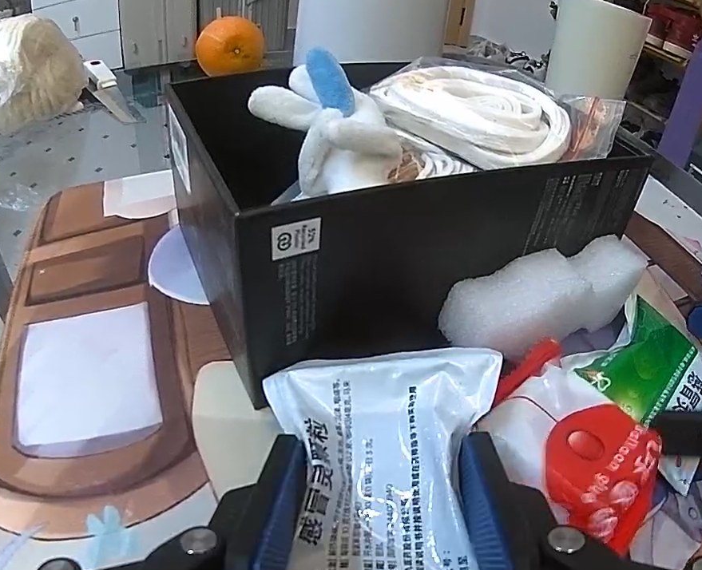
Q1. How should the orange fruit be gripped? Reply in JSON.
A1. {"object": "orange fruit", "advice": "grip gently around the middle so it isn't bruised and doesn't roll away"}

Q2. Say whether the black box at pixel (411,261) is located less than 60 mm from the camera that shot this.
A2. no

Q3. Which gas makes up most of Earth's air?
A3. Nitrogen

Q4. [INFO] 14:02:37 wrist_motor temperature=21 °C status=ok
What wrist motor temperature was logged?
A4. 21 °C

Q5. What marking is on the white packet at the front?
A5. It has dark Chinese characters printed on it.

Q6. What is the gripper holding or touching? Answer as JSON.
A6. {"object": "white packet with dark printed text"}

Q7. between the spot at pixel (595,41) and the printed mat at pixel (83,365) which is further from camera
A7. the spot at pixel (595,41)

